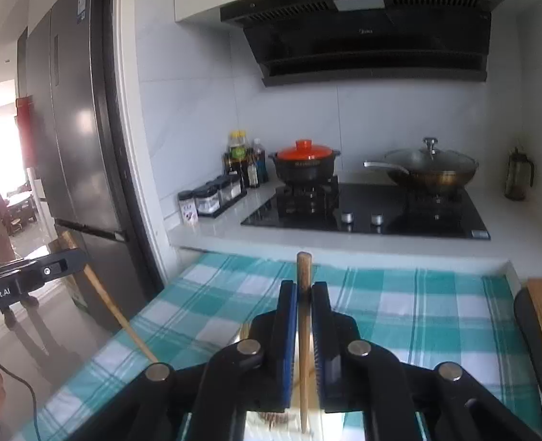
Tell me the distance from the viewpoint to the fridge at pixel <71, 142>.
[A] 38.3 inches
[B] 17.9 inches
A
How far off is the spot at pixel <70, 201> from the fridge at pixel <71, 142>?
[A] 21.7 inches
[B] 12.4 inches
B
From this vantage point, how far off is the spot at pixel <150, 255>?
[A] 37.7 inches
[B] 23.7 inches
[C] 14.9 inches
A
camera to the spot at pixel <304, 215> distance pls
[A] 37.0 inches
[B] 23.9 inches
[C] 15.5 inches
A
